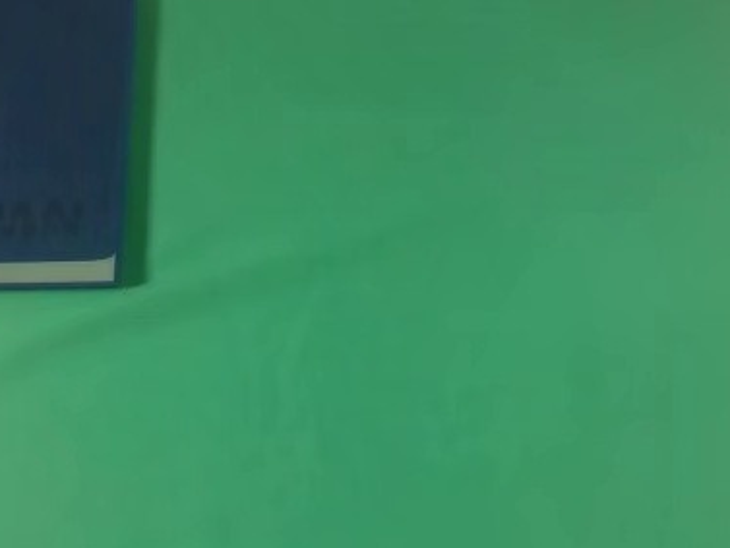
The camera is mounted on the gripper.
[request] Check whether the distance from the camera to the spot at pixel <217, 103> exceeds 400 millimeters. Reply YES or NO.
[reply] YES
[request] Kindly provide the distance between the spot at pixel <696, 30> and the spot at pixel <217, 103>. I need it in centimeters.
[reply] ~25.1 centimeters
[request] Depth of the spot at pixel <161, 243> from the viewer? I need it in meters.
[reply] ~0.501 meters
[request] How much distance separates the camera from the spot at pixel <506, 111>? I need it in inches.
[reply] ~22.7 inches
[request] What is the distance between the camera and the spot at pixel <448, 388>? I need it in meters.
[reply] ~0.457 meters
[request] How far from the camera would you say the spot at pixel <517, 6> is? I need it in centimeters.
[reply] ~63.7 centimeters
